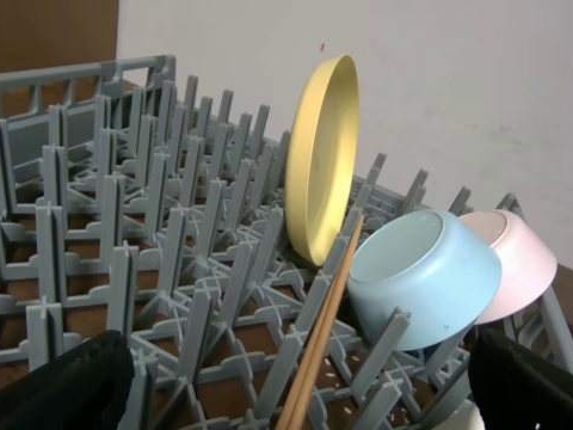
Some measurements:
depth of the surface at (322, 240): 37 centimeters
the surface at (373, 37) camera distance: 53 centimeters
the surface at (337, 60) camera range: 30 centimeters
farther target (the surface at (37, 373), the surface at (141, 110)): the surface at (141, 110)
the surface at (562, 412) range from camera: 6 centimeters
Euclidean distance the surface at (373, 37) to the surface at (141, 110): 33 centimeters
